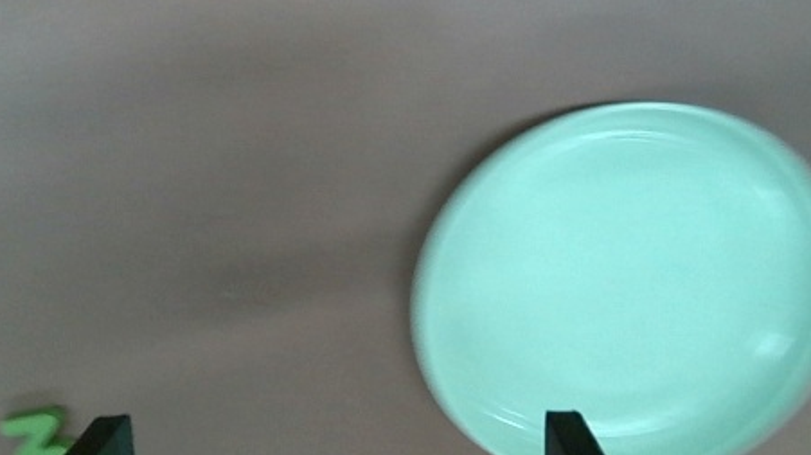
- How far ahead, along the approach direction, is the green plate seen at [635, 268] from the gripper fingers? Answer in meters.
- 0.179 meters or so.
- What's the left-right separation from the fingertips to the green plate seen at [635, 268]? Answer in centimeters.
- Around 13.7 centimeters right.
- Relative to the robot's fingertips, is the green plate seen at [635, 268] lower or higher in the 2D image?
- In the 2D image, the green plate seen at [635, 268] appears higher than the robot's fingertips.
